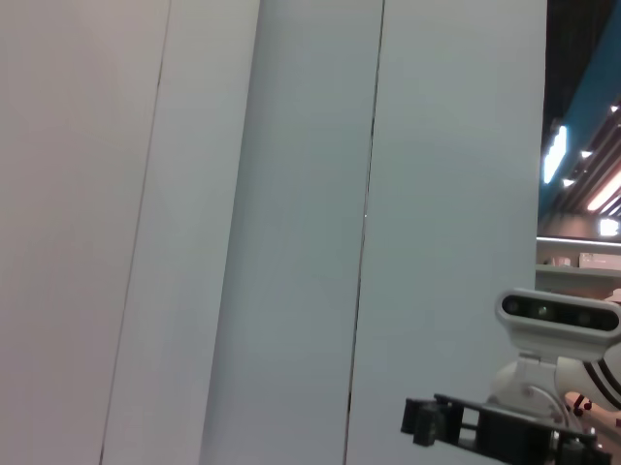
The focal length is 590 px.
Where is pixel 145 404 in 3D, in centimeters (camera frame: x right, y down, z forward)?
(-30.0, 32.1, 112.6)

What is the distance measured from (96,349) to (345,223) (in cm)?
59.0

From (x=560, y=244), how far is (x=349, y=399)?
15.276ft

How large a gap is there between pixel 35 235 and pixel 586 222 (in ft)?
19.51

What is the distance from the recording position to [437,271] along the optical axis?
1261mm

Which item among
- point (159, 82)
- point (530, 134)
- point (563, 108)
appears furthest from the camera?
point (563, 108)

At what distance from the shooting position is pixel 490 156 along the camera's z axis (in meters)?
1.27

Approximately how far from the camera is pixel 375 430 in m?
1.26

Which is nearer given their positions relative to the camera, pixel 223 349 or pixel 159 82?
pixel 159 82

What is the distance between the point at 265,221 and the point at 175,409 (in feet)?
1.48

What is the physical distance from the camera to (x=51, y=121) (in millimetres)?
817

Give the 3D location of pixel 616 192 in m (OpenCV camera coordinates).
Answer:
(2.874, -0.395, 5.491)

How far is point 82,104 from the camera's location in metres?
0.87

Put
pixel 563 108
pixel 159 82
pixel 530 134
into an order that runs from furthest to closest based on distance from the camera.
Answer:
pixel 563 108 → pixel 530 134 → pixel 159 82

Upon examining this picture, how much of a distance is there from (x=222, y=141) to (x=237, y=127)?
0.07 metres

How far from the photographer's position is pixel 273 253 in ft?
4.43

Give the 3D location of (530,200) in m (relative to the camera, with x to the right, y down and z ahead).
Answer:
(0.475, -0.074, 1.251)

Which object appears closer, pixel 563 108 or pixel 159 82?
pixel 159 82

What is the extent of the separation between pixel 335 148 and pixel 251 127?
0.681 feet

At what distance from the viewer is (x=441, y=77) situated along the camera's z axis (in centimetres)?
131.1

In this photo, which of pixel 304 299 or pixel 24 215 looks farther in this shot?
pixel 304 299

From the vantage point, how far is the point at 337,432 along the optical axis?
1287 mm

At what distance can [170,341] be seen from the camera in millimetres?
1181
